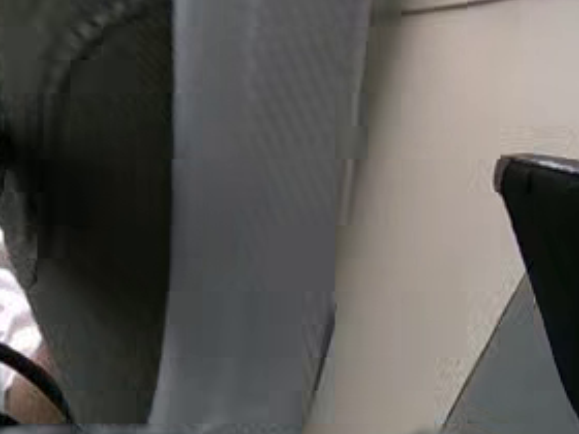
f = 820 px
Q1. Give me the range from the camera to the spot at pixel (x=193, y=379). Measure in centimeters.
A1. 9.6 cm

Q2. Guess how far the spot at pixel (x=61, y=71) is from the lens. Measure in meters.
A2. 0.084 m

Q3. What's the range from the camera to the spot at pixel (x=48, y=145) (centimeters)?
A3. 9.2 cm

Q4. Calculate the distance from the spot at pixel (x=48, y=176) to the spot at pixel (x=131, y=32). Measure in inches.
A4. 1.0 in

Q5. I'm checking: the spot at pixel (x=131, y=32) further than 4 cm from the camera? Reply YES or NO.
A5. YES

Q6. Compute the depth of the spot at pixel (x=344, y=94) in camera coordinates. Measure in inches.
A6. 3.1 in

